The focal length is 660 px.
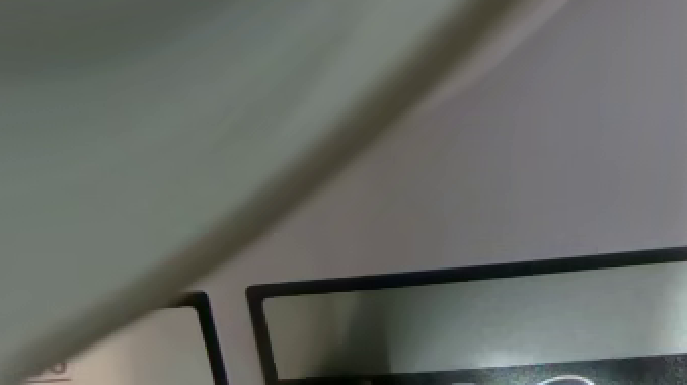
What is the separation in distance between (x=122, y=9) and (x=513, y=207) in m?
0.058

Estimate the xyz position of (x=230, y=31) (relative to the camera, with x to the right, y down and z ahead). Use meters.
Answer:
(-0.015, -0.021, 0.086)

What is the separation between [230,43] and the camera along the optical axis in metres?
0.086

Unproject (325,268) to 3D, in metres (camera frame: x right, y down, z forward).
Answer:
(-0.002, 0.010, 0.088)

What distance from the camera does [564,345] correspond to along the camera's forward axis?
88 mm

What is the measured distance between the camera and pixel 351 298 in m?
0.088

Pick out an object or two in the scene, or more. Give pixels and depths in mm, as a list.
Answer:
- scale (643, 108): 80 mm
- pale bowl (96, 67): 89 mm

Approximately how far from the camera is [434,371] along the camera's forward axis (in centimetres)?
9.0

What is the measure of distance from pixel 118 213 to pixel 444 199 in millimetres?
43

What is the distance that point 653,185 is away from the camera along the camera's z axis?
0.082m

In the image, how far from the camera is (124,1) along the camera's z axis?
0.088m

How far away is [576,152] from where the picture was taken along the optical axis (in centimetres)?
8.2

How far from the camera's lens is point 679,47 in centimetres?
7.9
